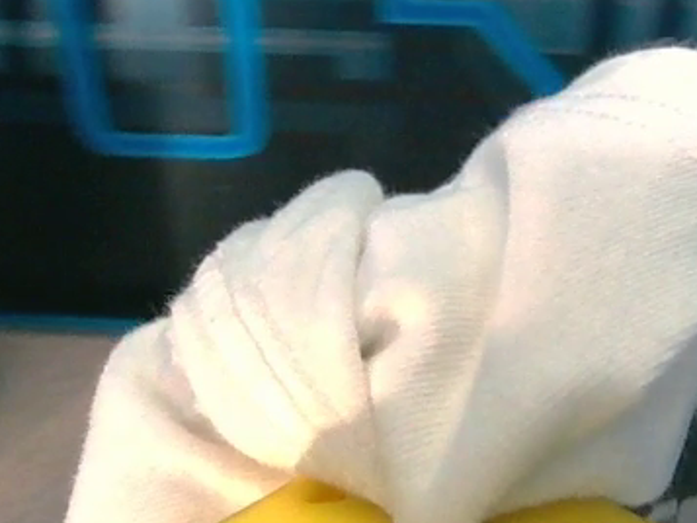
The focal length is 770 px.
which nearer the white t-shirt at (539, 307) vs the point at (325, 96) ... white t-shirt at (539, 307)
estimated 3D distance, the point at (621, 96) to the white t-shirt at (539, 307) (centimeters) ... 2.5
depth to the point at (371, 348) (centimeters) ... 7.8
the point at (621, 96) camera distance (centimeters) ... 7.6
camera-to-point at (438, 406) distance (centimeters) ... 7.3
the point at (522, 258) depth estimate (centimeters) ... 7.3
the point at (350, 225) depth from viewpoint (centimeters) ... 8.5
